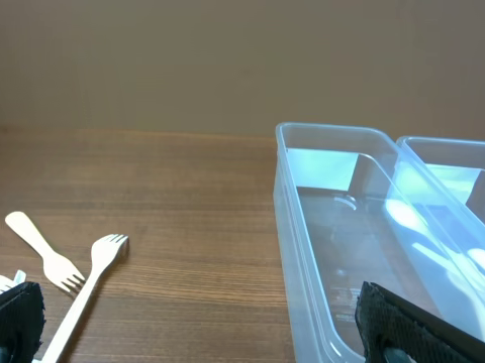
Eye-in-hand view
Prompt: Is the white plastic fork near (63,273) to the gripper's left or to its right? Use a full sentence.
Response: From the hand's current position, the white plastic fork near (63,273) is to the left.

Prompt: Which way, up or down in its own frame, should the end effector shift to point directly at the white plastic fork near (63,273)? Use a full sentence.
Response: For pointing at the white plastic fork near (63,273), the required vertical shift in the gripper frame is down.

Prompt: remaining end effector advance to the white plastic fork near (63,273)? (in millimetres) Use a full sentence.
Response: Projected onto the approach axis, the distance from the fingertips to the white plastic fork near (63,273) comes to 170 mm.

